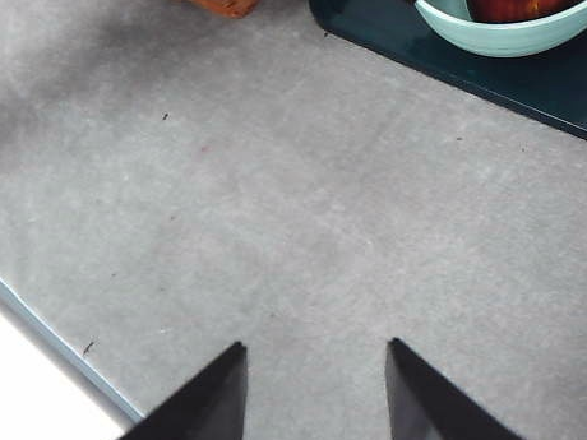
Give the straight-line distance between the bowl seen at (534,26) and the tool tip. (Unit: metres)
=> The fingertips are 0.213 m from the bowl seen at (534,26).
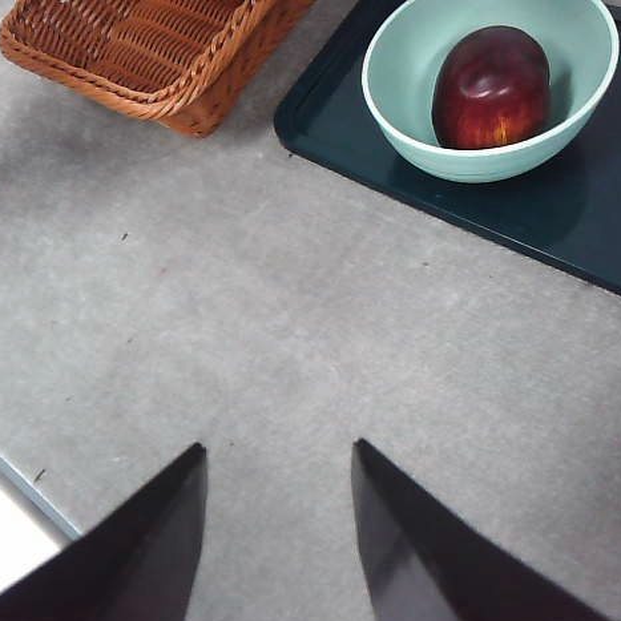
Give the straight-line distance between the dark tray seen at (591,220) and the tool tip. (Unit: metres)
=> The fingertips are 0.255 m from the dark tray seen at (591,220).
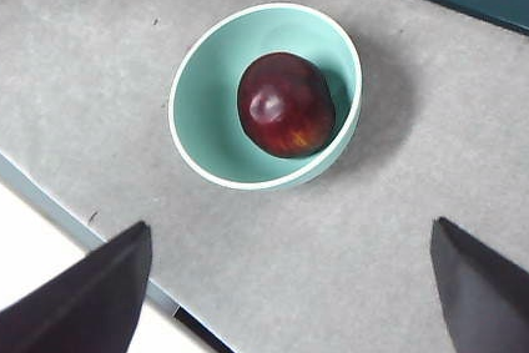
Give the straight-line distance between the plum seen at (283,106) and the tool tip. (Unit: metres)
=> The fingertips are 0.198 m from the plum seen at (283,106).
